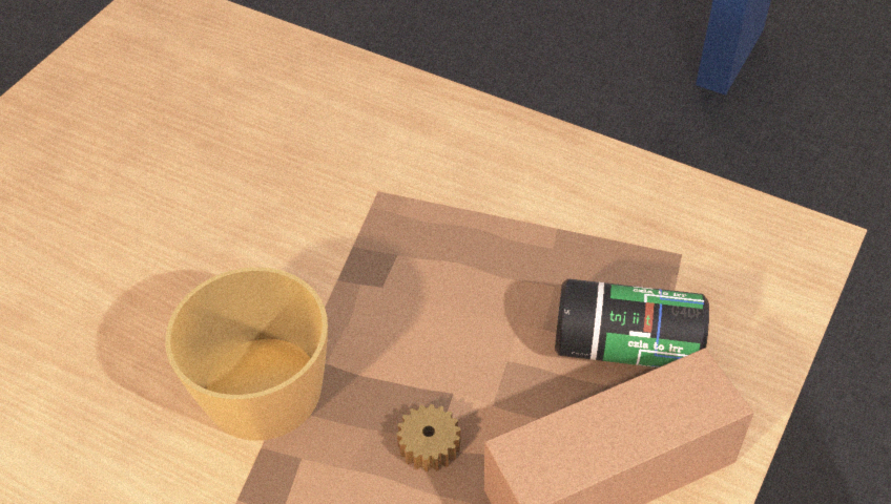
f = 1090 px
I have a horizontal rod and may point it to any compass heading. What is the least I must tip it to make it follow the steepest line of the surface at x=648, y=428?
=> About 0 deg
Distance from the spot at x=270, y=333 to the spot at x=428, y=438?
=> About 0.176 metres
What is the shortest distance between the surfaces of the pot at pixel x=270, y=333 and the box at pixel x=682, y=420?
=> About 0.146 metres
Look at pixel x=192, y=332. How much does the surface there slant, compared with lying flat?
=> About 81 deg
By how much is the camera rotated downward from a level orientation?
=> About 51 deg
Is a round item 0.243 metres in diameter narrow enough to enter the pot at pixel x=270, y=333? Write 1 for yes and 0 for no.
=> 0
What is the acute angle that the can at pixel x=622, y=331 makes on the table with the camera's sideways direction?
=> About 9 deg
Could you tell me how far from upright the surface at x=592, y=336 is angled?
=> About 30 deg
